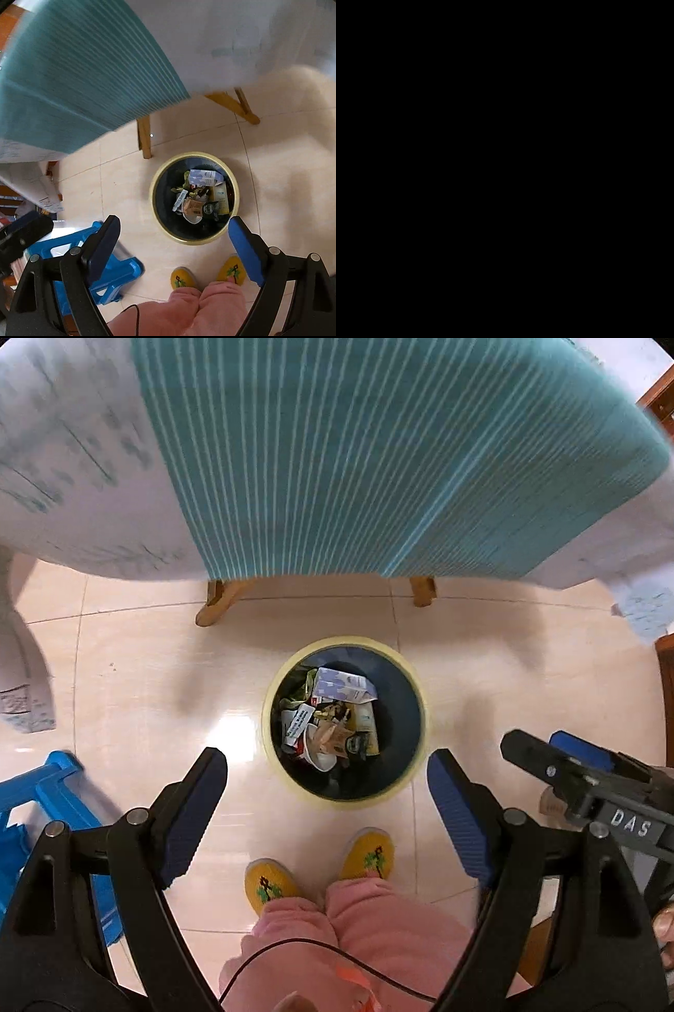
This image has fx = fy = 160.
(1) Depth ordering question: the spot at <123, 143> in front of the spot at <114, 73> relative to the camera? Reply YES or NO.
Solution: NO
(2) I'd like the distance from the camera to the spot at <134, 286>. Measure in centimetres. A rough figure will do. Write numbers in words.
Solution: sixty-eight centimetres
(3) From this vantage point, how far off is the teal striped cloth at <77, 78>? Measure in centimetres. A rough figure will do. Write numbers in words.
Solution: ten centimetres
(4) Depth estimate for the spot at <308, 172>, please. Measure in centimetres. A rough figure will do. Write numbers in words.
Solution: forty-four centimetres
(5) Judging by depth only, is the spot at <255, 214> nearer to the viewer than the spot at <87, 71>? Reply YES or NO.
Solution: NO
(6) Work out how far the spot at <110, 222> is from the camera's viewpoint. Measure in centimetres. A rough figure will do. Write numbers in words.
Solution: eleven centimetres
